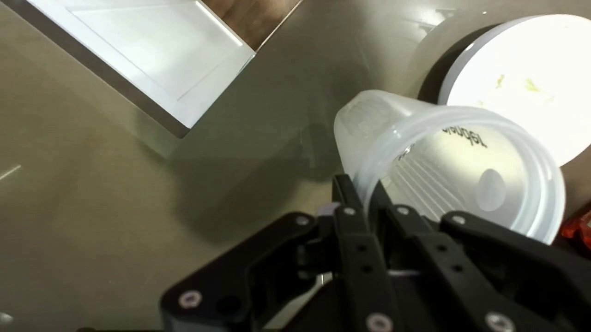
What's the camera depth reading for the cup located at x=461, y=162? 212 mm.
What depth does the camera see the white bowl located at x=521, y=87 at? 326 mm.
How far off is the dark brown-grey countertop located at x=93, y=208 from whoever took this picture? 451 mm.
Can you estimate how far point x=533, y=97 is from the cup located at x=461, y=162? 186 mm.
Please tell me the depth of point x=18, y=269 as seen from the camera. 499 mm.
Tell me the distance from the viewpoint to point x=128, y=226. 464 mm.
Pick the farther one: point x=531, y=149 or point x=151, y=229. Point x=151, y=229.
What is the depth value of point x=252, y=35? 1168 mm.
